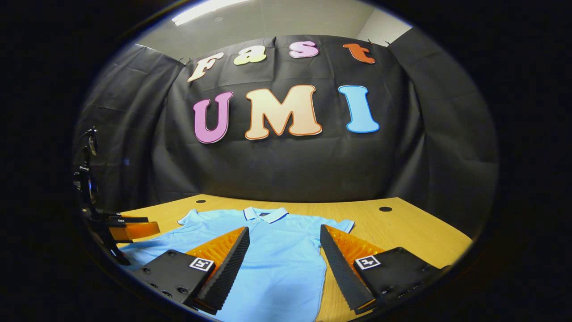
> Is point (386,243) located more distant from the camera compared to point (307,130)? Reply YES or NO.
NO
> What's the camera's distance to point (308,223)? Answer in millimetres. A rough figure will do. Leave out the unit.
404
> I'm wondering how far point (307,130) is from point (386,243). Answer in millimetres. A rough figure will do. Leave out the unit.
570
> How distant is point (250,198) from point (324,193)? Answer in millimetres. A rough figure will do. Leave out the unit.
362
> depth of point (212,82)
Answer in millimetres. A rough figure will do. Leave out the unit.
651
> camera to point (250,198) distance pls
Answer in millimetres. A rough figure will do. Leave out the unit.
692
> What is the distance between point (308,223) and point (240,105), measured point to point? Answer in millimetres. A rough figure will do. Leave out the unit.
670
> distance camera point (324,193)
Answer in millimetres. A rough figure will do. Leave out the unit.
623
